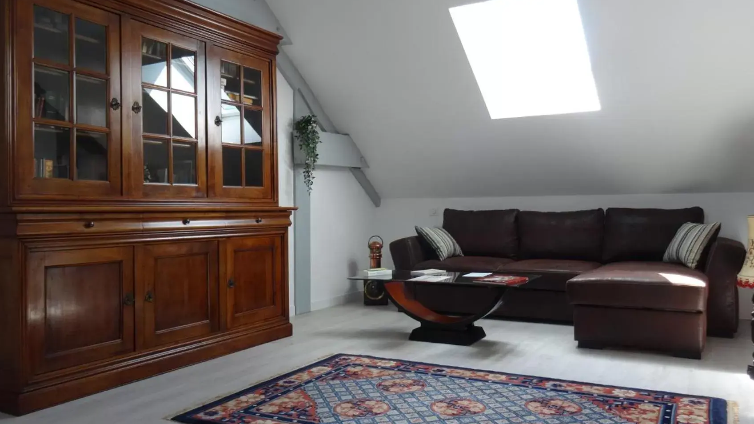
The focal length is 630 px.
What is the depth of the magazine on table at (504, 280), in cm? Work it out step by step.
Edges: (475, 278), (527, 281)
True span ~ 33.7 cm
Apparent span = sqrt((527 - 475)**2 + (281 - 278)**2) = 52 px
Depth = focal length * true span / apparent span = 630 * 33.7 / 52 = 408.3 cm
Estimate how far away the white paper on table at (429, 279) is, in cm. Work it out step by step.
Edges: (411, 278), (448, 278)
True span ~ 25.1 cm
Apparent span = 448 - 411 = 37 px
Depth = focal length * true span / apparent span = 630 * 25.1 / 37 = 427.4 cm
